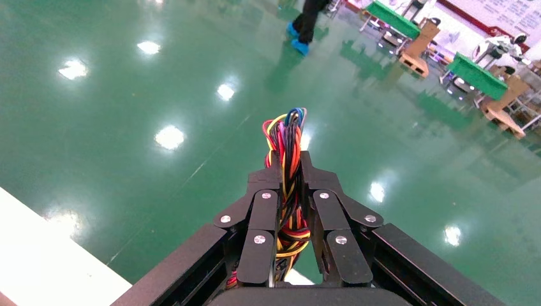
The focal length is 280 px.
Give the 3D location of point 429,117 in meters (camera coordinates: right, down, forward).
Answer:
(1.818, -0.448, 3.209)

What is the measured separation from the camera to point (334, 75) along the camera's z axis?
290.3 cm

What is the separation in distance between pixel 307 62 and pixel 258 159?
5.193 ft

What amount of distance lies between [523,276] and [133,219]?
8.496ft

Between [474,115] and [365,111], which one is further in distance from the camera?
[474,115]

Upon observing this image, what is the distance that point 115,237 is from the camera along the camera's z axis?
1.094 meters

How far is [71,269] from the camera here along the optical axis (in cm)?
47.9

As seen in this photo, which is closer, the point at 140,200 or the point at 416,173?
the point at 140,200

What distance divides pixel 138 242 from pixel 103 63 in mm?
1191

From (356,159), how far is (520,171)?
8.455ft

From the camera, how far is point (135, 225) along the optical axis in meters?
1.152

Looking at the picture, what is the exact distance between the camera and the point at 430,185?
228.8cm

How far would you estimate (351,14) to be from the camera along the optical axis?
4.751 m

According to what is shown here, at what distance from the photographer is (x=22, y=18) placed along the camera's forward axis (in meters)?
1.650

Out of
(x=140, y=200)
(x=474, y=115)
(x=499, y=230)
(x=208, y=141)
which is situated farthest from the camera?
(x=474, y=115)

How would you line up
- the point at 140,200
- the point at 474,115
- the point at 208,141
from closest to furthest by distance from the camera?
the point at 140,200 → the point at 208,141 → the point at 474,115

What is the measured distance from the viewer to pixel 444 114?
3.488m

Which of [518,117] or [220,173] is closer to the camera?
[220,173]

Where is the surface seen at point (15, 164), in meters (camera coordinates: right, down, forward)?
(-1.048, 0.033, 1.125)

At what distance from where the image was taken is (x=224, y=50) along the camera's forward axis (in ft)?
7.701

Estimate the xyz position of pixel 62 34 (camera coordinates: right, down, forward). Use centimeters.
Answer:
(-130.1, -75.3, 170.6)

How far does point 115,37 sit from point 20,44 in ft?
1.710

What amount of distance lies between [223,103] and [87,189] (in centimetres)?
98.4
